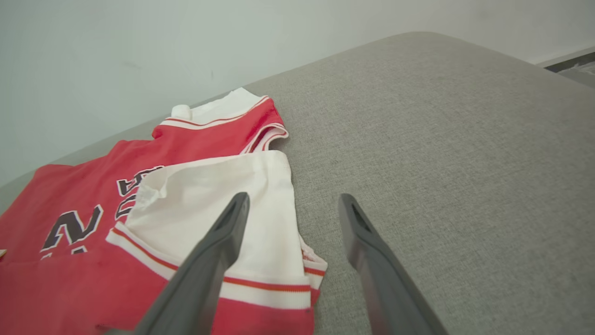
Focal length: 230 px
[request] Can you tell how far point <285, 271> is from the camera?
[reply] 5.6 inches
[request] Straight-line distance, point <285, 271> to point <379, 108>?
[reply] 7.5 inches
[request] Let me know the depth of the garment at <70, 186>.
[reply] 11.2 inches
